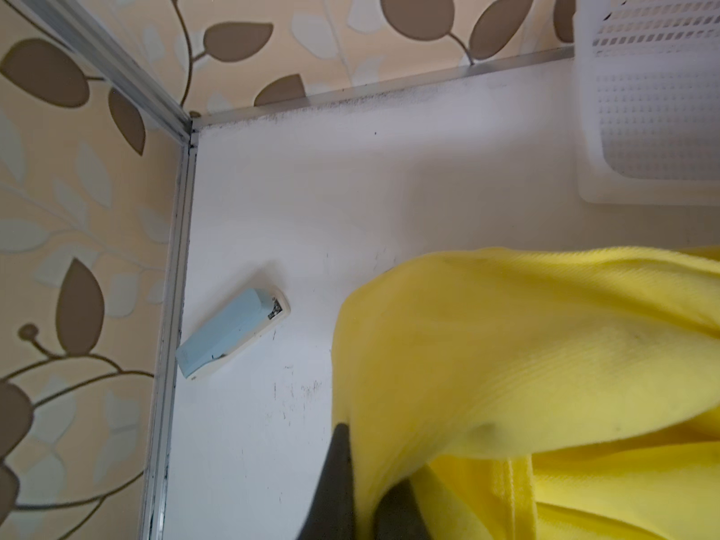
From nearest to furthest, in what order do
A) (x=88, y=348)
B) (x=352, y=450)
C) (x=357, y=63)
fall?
(x=352, y=450) → (x=88, y=348) → (x=357, y=63)

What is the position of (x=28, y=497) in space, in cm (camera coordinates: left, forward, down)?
(34.4, 31.8, 22.1)

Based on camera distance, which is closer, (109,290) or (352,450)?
(352,450)

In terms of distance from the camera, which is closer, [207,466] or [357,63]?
[207,466]

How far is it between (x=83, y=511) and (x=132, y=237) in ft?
1.082

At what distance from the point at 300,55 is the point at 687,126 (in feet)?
1.729

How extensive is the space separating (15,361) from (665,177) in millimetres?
760

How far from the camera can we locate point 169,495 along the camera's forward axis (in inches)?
15.42

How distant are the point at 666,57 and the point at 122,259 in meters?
0.804

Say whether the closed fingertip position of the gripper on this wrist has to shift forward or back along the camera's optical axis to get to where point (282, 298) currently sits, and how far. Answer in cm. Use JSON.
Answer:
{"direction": "forward", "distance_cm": 31.8}

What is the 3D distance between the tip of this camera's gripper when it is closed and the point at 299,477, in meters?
0.337

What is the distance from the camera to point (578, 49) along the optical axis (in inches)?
14.38

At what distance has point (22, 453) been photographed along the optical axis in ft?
1.041

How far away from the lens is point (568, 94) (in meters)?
0.415

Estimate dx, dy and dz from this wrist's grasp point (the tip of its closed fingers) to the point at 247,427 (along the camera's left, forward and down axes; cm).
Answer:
(14.6, 29.6, 14.0)

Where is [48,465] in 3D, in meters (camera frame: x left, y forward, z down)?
(0.342, 0.337, 0.202)

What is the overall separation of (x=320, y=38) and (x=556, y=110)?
34.6 cm

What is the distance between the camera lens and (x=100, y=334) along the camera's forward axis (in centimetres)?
40.2

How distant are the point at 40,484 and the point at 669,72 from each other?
2.913ft

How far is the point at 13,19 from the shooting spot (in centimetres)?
33.9

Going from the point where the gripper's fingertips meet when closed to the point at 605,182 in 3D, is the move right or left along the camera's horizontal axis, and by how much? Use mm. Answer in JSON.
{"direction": "right", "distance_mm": 270}

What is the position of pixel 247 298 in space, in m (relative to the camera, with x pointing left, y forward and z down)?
(0.134, 0.363, 0.031)

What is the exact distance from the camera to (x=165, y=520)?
0.386m

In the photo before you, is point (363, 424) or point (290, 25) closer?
point (363, 424)

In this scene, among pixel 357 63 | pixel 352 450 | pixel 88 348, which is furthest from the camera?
pixel 357 63

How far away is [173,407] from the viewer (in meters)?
0.419

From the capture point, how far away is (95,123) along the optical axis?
41.9 centimetres
